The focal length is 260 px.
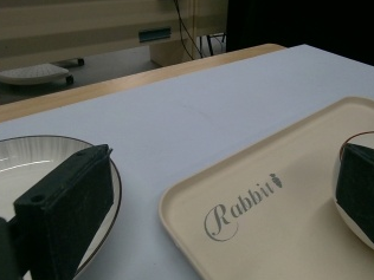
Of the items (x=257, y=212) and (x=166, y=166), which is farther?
(x=166, y=166)

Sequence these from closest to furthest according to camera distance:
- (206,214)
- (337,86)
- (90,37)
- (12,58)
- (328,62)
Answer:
(206,214)
(337,86)
(328,62)
(12,58)
(90,37)

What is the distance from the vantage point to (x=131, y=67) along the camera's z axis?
6.700 feet

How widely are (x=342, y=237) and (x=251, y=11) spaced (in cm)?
137.9

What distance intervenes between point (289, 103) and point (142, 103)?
0.227 meters

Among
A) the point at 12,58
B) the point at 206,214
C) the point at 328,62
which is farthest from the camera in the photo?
the point at 12,58

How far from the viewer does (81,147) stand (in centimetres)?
26.0

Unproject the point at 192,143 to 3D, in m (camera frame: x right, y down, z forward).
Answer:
(0.007, 0.004, 0.313)

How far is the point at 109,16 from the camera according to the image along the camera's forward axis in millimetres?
1292

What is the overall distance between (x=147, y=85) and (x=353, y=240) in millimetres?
352

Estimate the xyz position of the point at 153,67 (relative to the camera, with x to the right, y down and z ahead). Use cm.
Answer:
(-26.6, -57.2, 204.7)

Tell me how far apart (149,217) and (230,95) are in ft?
0.842

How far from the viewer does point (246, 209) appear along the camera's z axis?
0.759 feet

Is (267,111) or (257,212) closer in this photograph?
(257,212)

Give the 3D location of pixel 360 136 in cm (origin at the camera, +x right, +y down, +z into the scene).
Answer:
(15.3, -0.3, 22.0)

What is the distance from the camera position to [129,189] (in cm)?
25.1

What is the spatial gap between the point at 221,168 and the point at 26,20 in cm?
123.7

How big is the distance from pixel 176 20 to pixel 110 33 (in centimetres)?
39.5

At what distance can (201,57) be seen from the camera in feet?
5.866

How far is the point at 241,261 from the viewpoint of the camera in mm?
193

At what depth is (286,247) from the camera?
0.202 metres

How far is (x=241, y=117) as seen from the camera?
0.361 m

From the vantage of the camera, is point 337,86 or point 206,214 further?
point 337,86
